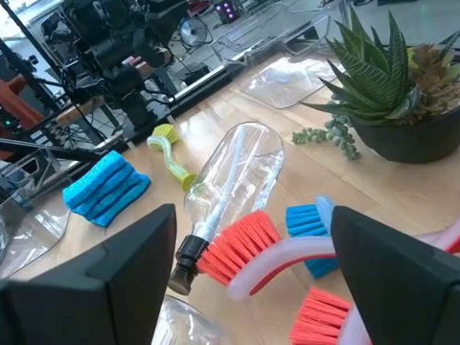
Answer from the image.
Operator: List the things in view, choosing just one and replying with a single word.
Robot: Brushes
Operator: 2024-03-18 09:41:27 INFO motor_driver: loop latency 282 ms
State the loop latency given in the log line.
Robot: The loop latency is 282 ms.
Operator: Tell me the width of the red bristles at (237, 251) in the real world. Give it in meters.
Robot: About 0.03 m, judging by the image.
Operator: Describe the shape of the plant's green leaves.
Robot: The leaves are long and narrow, tapering to pointed tips.
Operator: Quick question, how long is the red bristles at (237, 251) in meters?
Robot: Approximately 0.07 m.
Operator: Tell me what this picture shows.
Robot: A gripper reaches toward brushes with colored bristles on a wooden table that also holds a clear bottle, a folded blue cloth and a potted succulent.
